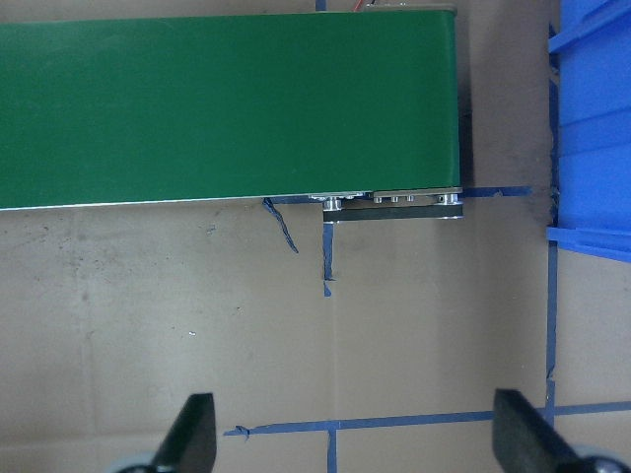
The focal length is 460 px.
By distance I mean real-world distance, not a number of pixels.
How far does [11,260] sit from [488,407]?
0.511 m

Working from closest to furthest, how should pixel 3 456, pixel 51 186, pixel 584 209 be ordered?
pixel 51 186
pixel 584 209
pixel 3 456

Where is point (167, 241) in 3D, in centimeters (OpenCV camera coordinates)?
(-15.0, 0.5, 45.6)

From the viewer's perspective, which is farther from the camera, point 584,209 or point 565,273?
point 565,273

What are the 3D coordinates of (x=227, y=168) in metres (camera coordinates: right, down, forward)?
(-0.076, -0.057, 0.386)

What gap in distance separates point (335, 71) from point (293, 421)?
0.348 metres

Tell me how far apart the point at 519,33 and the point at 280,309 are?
37.0cm

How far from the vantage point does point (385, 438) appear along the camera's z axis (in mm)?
487

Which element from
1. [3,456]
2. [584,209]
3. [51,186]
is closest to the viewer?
[51,186]

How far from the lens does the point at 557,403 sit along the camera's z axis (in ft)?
1.627

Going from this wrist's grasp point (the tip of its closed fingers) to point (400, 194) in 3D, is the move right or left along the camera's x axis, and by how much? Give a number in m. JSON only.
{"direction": "right", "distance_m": 0.060}

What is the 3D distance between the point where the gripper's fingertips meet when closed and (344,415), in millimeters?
348

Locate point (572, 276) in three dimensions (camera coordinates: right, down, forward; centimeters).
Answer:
(27.0, 4.2, 48.5)

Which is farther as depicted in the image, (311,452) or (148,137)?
(311,452)

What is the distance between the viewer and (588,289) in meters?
0.488

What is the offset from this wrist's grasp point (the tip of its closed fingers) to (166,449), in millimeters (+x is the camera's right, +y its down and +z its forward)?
(-49, -5, -48)

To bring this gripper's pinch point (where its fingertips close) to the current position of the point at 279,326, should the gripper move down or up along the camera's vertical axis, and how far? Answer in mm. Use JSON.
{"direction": "down", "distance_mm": 35}

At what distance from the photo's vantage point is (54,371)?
460 mm

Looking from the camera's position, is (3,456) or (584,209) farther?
(3,456)

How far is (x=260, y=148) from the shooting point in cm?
38.7

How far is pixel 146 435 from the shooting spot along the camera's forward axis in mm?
471

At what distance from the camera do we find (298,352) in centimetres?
47.4

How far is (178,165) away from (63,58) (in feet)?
0.412

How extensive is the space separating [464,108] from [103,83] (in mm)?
337

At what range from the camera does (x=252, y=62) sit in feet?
1.254

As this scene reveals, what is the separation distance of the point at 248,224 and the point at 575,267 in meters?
0.345

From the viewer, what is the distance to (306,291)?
469 mm
